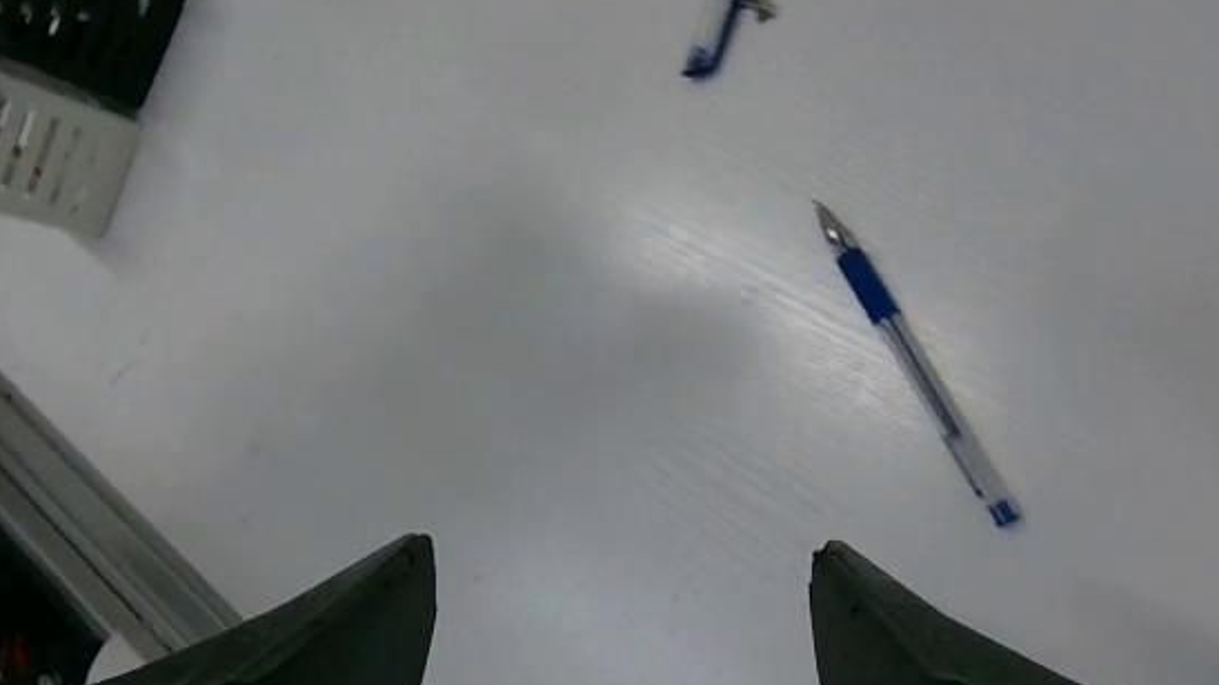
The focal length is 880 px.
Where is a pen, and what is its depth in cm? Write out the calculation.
Position in the image: (859, 272)
Edge pixels: (819, 203), (1011, 524)
Apparent size = √((1011 - 819)² + (524 - 203)²) = 374 px
Real size ≈ 13.6 cm
Distance = focal length × real size / apparent size = 880 × 13.6 / 374 = 32.0 cm
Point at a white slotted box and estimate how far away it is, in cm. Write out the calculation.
Position in the image: (47, 161)
Edge pixels: (10, 215), (43, 85)
Apparent size = √((43 - 10)² + (215 - 85)²) = 134 px
Real size ≈ 7.5 cm
Distance = focal length × real size / apparent size = 880 × 7.5 / 134 = 49.3 cm
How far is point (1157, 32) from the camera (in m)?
0.284
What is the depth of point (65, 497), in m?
0.550
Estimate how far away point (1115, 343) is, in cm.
28.7
